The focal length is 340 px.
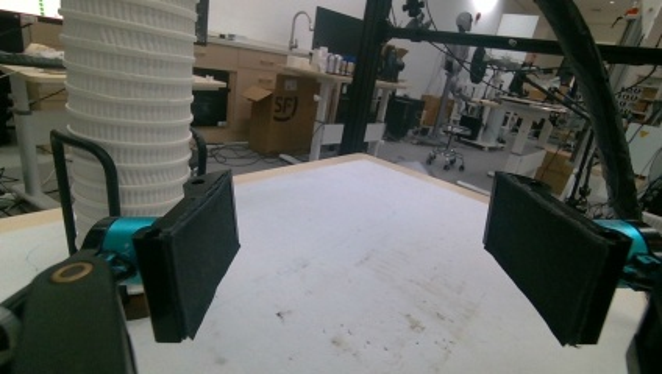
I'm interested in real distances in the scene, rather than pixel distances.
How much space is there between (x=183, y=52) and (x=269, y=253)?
212 mm

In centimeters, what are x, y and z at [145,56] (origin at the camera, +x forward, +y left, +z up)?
(20.0, 11.0, 7.7)

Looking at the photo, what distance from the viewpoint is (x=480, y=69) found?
4429 millimetres

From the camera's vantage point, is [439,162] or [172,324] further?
[439,162]

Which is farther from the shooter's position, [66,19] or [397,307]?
[397,307]

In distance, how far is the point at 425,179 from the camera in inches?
27.81

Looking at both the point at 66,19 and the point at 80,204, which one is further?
the point at 80,204

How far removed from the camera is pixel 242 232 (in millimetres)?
387

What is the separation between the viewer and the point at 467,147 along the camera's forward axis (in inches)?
182.14

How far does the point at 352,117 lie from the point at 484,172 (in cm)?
244.2

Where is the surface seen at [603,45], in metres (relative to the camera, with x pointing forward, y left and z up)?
(0.951, -0.770, 0.399)

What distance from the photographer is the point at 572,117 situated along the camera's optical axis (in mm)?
1469

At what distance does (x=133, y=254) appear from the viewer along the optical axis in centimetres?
7.6

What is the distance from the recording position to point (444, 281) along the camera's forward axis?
0.362 m

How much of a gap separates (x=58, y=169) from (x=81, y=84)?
2.97 inches

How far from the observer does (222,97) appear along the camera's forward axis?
9.289ft

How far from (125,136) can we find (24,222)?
239mm
